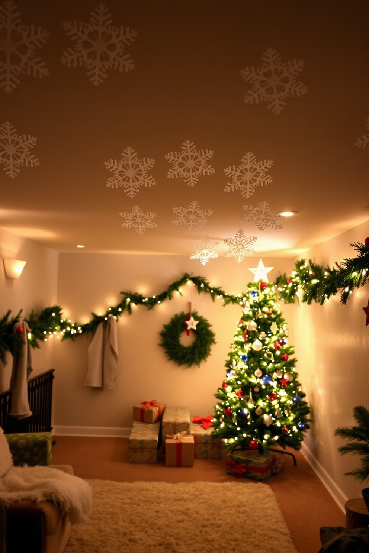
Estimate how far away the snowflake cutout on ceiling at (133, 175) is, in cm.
210.9
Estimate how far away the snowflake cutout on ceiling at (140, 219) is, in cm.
192.1
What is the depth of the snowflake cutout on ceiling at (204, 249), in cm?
254.1
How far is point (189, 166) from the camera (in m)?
2.03
